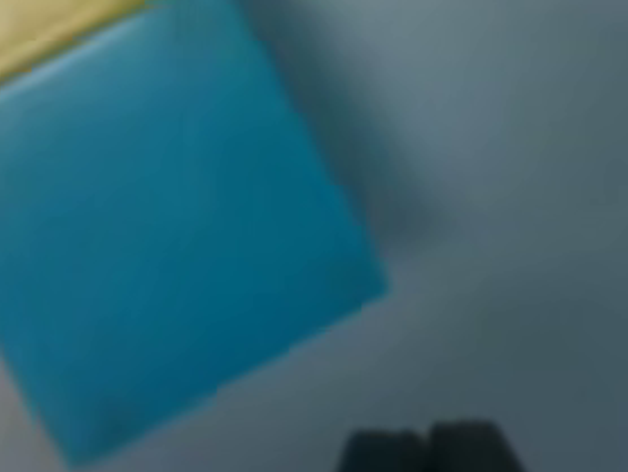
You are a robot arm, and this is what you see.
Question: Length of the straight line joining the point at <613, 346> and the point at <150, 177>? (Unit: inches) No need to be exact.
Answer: Around 3 in

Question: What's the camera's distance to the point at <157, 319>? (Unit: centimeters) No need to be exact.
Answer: Around 15 cm

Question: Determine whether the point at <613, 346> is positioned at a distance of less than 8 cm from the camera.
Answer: No

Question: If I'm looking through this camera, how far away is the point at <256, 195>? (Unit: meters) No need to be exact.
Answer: Around 0.15 m

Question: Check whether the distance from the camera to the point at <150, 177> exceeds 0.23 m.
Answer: No

